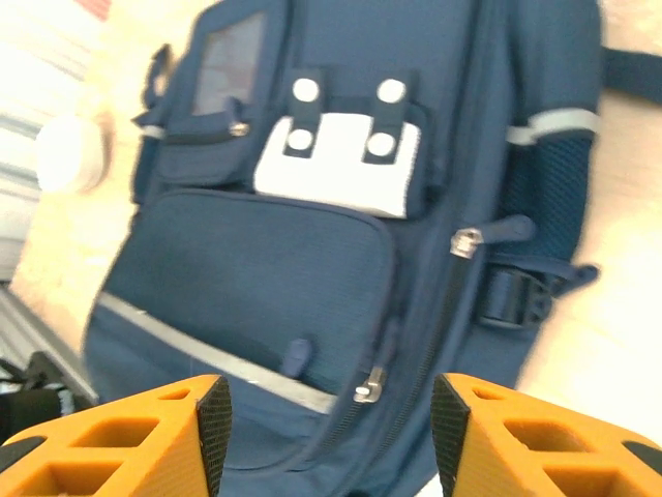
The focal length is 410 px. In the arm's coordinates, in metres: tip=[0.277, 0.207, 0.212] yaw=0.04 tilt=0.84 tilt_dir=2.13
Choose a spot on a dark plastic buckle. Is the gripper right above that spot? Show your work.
Dark plastic buckle: at (517, 294)
Spot straight below the gripper: (467, 370)
Gap right in the picture ≈ 0.029 m
Gap up in the picture ≈ 0.039 m
Picture right, in the arm's axes = (cos(yaw), sin(yaw)) = (cos(0.04), sin(0.04)) = (0.999, 0.040)
Picture up, in the arm's axes = (-sin(yaw), cos(yaw)) = (-0.040, 0.999)
Move = gap right × picture right + gap up × picture up = 0.029 × (0.999, 0.040) + 0.039 × (-0.040, 0.999) = (0.027, 0.040) m
Goal = tip + move = (0.277, 0.207) + (0.027, 0.040) = (0.304, 0.247) m
Distance to move = √(0.027² + 0.040²) = 0.048 m
Lined up (within 0.02 m)? 0.048 ≥ 0.02, so no
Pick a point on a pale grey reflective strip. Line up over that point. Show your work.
Pale grey reflective strip: at (197, 347)
Spot straight below the gripper: (467, 370)
Gap right in the picture ≈ -0.146 m
Gap up in the picture ≈ 0.014 m
Picture right, in the arm's axes = (cos(yaw), sin(yaw)) = (cos(0.04), sin(0.04)) = (0.999, 0.040)
Picture up, in the arm's axes = (-sin(yaw), cos(yaw)) = (-0.040, 0.999)
Move = gap right × picture right + gap up × picture up = -0.146 × (0.999, 0.040) + 0.014 × (-0.040, 0.999) = (-0.146, 0.008) m
Goal = tip + move = (0.277, 0.207) + (-0.146, 0.008) = (0.131, 0.215) m
Distance to move = √((-0.146)² + 0.008²) = 0.146 m
Lined up already (within 0.02 m)? 0.146 ≥ 0.02, so no
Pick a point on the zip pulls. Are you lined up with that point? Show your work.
Zip pulls: at (364, 388)
Spot straight below the gripper: (467, 370)
Gap right in the picture ≈ -0.036 m
Gap up in the picture ≈ -0.006 m
Picture right, in the arm's axes = (cos(yaw), sin(yaw)) = (cos(0.04), sin(0.04)) = (0.999, 0.040)
Picture up, in the arm's axes = (-sin(yaw), cos(yaw)) = (-0.040, 0.999)
Move = gap right × picture right + gap up × picture up = -0.036 × (0.999, 0.040) + (-0.006) × (-0.040, 0.999) = (-0.036, -0.007) m
Goal = tip + move = (0.277, 0.207) + (-0.036, -0.007) = (0.241, 0.200) m
Distance to move = √((-0.036)² + (-0.007)²) = 0.037 m
Lined up (within 0.02 m)? 0.037 ≥ 0.02, so no
